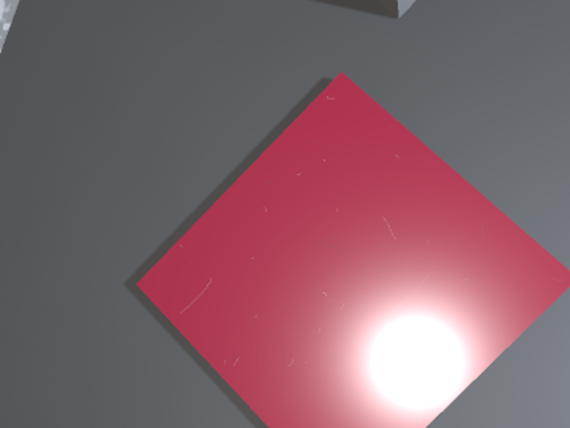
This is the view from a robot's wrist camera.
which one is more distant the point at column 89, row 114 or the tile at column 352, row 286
The point at column 89, row 114
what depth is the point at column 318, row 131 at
19 centimetres
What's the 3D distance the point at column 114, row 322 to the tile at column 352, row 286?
6 centimetres
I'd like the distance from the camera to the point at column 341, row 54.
20 centimetres
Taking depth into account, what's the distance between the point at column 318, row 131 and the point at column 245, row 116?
2 centimetres
